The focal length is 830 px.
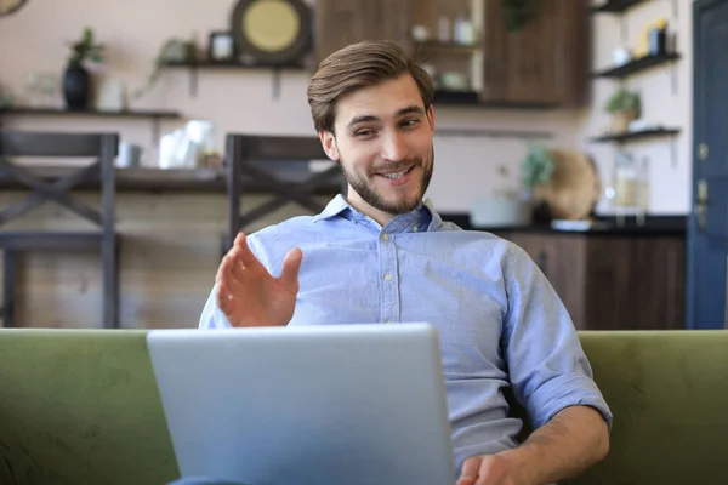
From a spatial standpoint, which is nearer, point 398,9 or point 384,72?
point 384,72

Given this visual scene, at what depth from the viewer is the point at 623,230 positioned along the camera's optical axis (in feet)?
12.1

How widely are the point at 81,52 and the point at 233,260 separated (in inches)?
160

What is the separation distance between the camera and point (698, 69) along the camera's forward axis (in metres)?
3.63

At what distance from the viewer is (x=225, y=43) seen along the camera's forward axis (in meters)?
4.88

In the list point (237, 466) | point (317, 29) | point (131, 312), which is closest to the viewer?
point (237, 466)

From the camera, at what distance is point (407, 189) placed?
1.34 meters

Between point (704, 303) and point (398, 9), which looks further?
point (398, 9)

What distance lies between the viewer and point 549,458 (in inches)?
40.7

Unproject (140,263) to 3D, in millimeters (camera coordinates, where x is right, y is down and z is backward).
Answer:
(-885, 84, -3287)

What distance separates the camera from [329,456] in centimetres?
85

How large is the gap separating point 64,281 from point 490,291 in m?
2.41

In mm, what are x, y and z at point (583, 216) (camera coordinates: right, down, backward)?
(1310, -156, -4973)

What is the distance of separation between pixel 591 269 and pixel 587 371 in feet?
8.33

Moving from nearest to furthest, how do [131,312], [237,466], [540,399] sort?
1. [237,466]
2. [540,399]
3. [131,312]

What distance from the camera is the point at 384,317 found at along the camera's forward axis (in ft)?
4.15

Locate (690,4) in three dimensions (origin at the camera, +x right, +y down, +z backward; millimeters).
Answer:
(1534, -1119, -3900)

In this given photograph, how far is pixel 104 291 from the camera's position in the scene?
2973 mm

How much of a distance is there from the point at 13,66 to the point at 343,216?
4.04 m

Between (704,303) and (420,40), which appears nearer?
(704,303)

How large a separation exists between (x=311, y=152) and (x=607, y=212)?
8.07 feet

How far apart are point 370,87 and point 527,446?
2.00 feet

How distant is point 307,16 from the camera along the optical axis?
5000mm
